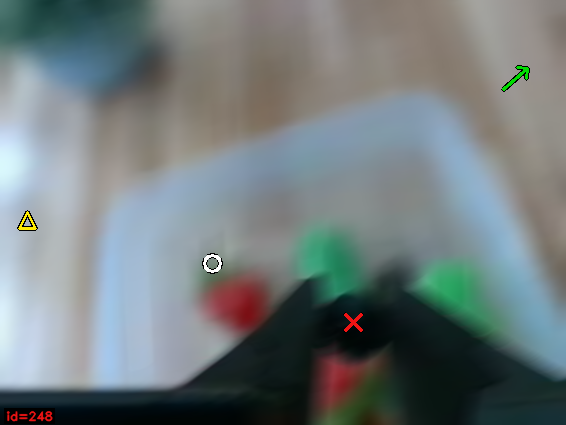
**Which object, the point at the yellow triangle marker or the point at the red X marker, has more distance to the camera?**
the point at the yellow triangle marker

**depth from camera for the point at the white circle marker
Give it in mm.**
269mm

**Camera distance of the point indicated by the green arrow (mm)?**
267mm

